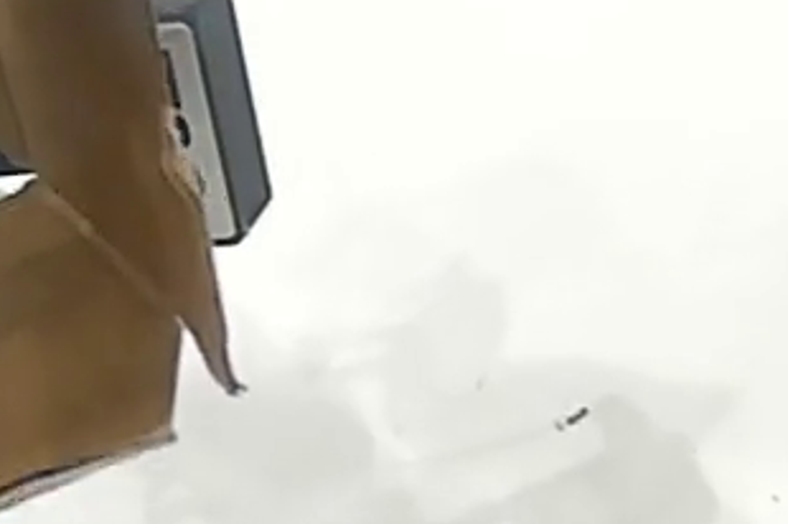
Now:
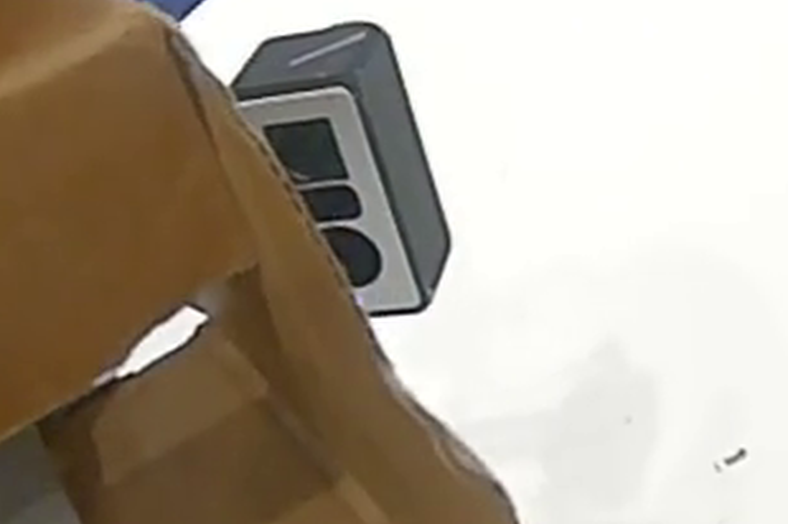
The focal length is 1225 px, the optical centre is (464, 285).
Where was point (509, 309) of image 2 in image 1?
[368, 274]
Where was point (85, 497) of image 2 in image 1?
out of view
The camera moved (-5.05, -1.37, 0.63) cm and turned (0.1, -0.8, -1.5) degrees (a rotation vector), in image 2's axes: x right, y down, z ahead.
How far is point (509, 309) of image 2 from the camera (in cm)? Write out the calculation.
In image 1: (368, 274)
Lens distortion: small
Without the rotation = (368, 274) rotated by (-0.1, 0.8, 1.5) degrees = (385, 274)
Parallax in x = 385 - 509 = -124 px
Pixels from centre = 385 - 464 = -79 px
Depth = (focal length * move right - pixels from centre * move ahead) / parallax = (1225 * (-5.05) - (-79) * 0.63) / (-124) = (-6186.25 - (-49.77)) / (-124) = -6136.48 / (-124) = 49.5 cm
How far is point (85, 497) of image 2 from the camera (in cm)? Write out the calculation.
In image 1: out of view, so can't triangulate
Depth by eye ~ 19.1 cm
